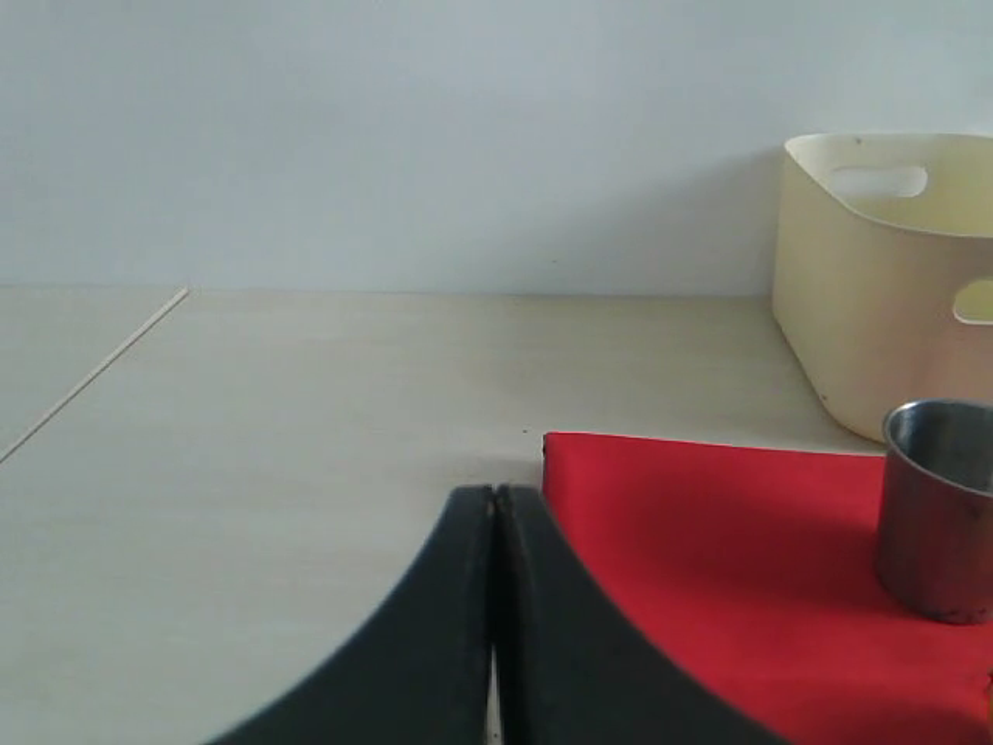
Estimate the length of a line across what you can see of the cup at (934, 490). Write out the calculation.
Physical span ~ 10.4 cm
Opposite edges: (934, 399), (934, 620)
Span in the image = 620 - 399 = 221 px
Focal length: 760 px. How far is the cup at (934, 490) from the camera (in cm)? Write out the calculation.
Distance = focal length * physical span / span in the image = 760 * 10.4 / 221 = 35.8 cm
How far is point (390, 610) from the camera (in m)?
0.08
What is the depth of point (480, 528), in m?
0.10
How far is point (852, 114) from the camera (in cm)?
61.8
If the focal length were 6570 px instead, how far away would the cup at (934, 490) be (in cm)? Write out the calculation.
Distance = focal length * physical span / span in the image = 6570 * 10.4 / 221 = 309.2 cm
